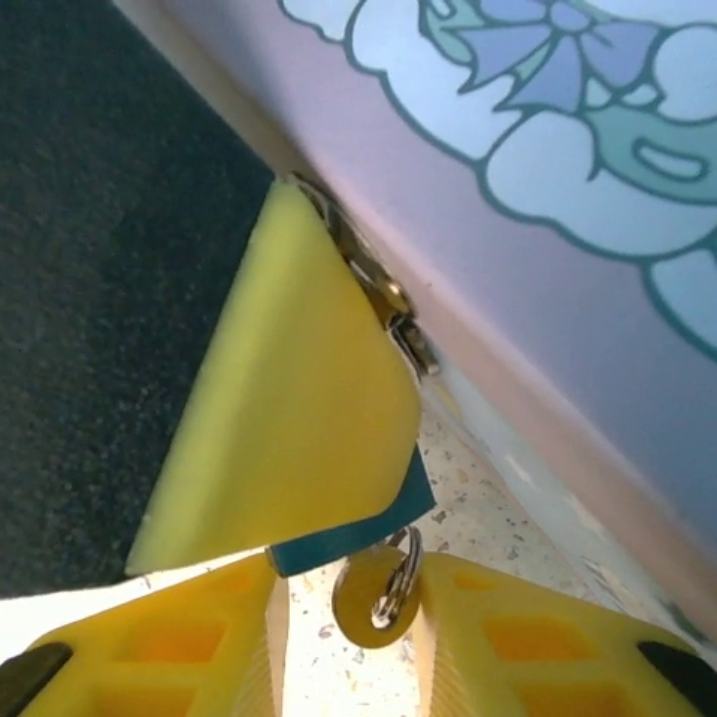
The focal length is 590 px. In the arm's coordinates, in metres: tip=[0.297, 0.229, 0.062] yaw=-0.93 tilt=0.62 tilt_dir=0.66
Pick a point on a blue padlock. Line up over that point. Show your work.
Blue padlock: at (353, 541)
Spot straight below the gripper: (348, 581)
Offset right in the image ≈ 0.001 m
Offset up in the image ≈ 0.009 m
Image right, in the arm's axes = (cos(yaw), sin(yaw)) = (cos(-0.93), sin(-0.93)) = (0.598, -0.802)
Image up, in the arm's axes = (-sin(yaw), cos(yaw)) = (0.802, 0.598)
Move = offset right · image right + offset up · image up = 0.001 · (0.598, -0.802) + 0.009 · (0.802, 0.598) = (0.008, 0.005) m
Target = tip + move = (0.297, 0.229) + (0.008, 0.005) = (0.305, 0.234) m
Length of the move = √(0.008² + 0.005²) = 0.009 m
Already lined up (within 0.02 m)? 0.009 < 0.02, so yes
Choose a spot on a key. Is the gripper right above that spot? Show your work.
Key: at (371, 601)
Spot straight below the gripper: (348, 581)
Offset right in the image ≈ 0.003 m
Offset up in the image ≈ 0.000 m
Image right, in the arm's axes = (cos(yaw), sin(yaw)) = (cos(-0.93), sin(-0.93)) = (0.598, -0.802)
Image up, in the arm's axes = (-sin(yaw), cos(yaw)) = (0.802, 0.598)
Move = offset right · image right + offset up · image up = 0.003 · (0.598, -0.802) + 0.000 · (0.802, 0.598) = (0.002, -0.002) m
Target = tip + move = (0.297, 0.229) + (0.002, -0.002) = (0.299, 0.227) m
Length of the move = √(0.002² + (-0.002)²) = 0.003 m
Lined up (within 0.02 m)? 0.003 < 0.02, so yes
